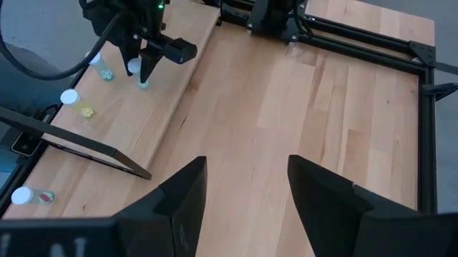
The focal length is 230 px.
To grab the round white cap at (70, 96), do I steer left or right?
Left.
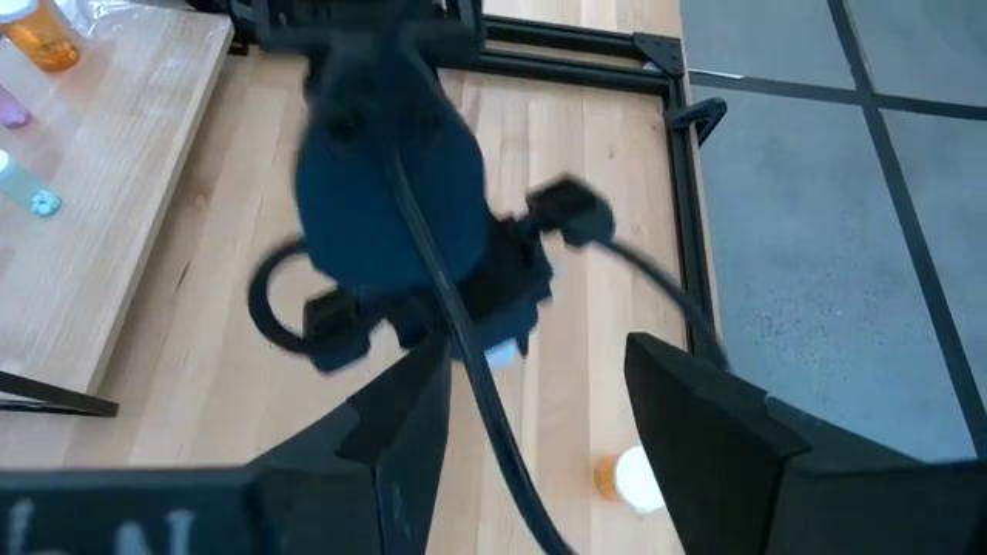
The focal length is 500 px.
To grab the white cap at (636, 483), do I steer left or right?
Right.
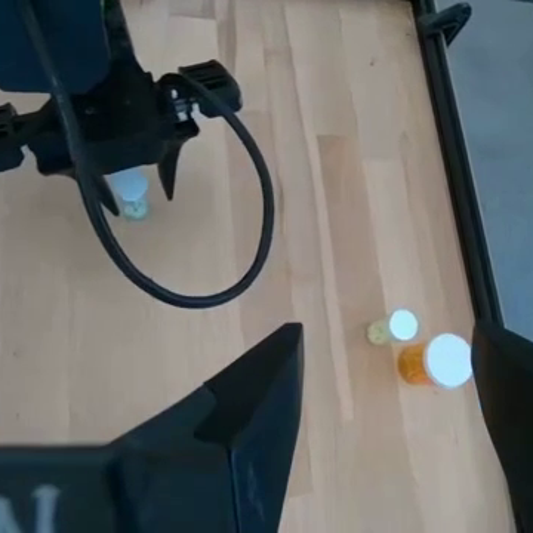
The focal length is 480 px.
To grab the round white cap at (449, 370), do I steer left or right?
Right.
